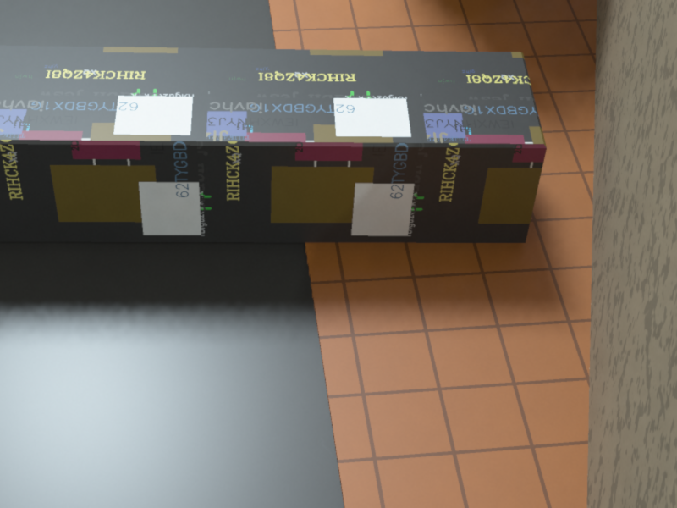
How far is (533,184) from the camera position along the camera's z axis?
13.28 inches

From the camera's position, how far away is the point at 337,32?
16.66 inches

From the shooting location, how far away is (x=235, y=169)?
32.8 cm

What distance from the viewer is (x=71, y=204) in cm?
33.5

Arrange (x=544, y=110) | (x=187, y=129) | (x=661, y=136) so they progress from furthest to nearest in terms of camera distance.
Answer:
1. (x=544, y=110)
2. (x=187, y=129)
3. (x=661, y=136)

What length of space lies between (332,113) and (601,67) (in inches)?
4.45

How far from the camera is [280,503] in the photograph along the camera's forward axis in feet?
0.953

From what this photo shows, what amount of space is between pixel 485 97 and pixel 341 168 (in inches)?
1.83

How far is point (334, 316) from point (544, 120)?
11.1 centimetres

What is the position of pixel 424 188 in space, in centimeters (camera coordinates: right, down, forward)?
(2.4, -1.8, 33.6)

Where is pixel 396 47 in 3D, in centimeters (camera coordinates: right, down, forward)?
(2.0, -7.1, 41.9)

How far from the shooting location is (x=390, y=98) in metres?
0.338

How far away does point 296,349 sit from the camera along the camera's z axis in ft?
1.063

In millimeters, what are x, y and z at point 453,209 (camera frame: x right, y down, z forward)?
(32, -13, 343)

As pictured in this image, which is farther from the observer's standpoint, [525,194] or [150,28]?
[150,28]

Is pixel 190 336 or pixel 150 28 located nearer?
pixel 190 336

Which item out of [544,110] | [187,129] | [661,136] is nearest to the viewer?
[661,136]

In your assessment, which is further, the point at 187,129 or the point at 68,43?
the point at 68,43

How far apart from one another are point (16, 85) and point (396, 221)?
112 mm

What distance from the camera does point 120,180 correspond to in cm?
32.9

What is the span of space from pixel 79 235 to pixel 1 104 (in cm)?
4.2

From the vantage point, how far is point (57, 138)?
12.58 inches

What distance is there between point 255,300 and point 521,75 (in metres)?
0.100
